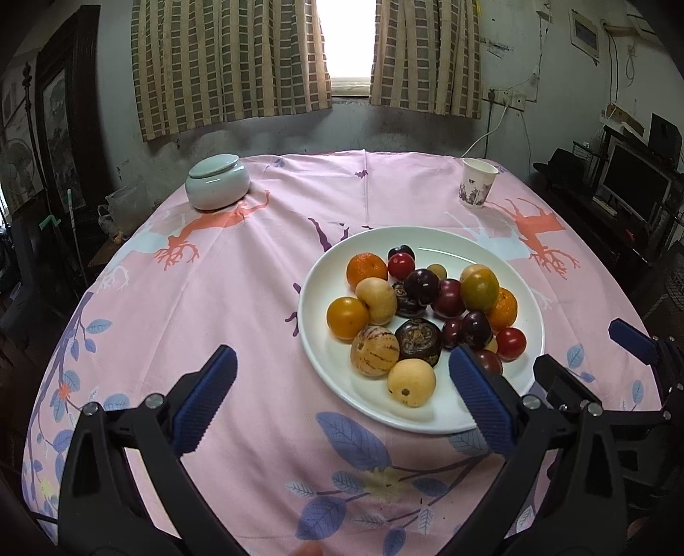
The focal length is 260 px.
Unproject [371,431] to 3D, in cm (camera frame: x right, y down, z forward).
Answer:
(2.4, 12.8, 18.3)

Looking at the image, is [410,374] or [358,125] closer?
[410,374]

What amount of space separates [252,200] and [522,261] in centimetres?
48.9

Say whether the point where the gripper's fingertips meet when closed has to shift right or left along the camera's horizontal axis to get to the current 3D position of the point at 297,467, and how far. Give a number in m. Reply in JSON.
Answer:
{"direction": "left", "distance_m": 0.034}

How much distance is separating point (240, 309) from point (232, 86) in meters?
0.953

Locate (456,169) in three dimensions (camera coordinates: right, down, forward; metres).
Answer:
(0.282, -0.251, 0.569)

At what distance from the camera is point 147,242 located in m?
0.380

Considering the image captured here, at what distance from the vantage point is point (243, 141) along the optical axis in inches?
40.47

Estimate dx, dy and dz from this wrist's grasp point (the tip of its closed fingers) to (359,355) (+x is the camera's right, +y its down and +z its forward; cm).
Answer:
(1.4, 3.1, 6.8)

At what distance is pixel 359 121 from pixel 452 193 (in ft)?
2.348

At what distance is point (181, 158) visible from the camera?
3.384ft

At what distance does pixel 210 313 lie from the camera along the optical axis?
10.79 inches

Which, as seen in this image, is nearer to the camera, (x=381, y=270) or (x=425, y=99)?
(x=381, y=270)

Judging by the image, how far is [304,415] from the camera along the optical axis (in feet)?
0.638

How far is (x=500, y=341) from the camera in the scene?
0.207m

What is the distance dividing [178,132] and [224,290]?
1034 mm

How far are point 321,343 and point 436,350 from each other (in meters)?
0.101

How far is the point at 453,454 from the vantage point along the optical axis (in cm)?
16.0

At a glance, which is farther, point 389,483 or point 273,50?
point 273,50

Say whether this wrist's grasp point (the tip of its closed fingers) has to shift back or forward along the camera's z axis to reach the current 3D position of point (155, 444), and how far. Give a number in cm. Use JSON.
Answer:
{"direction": "back", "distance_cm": 8.6}

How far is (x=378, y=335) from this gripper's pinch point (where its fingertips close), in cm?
7.6

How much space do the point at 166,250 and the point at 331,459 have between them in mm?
395

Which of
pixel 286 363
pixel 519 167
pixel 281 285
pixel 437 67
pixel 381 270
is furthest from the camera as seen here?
pixel 519 167

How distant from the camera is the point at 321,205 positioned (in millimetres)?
452

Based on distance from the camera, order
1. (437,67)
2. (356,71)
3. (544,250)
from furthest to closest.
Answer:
(356,71)
(437,67)
(544,250)

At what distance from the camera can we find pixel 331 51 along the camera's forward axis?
0.796m

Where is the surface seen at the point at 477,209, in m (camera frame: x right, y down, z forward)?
(0.253, -0.116, 0.436)
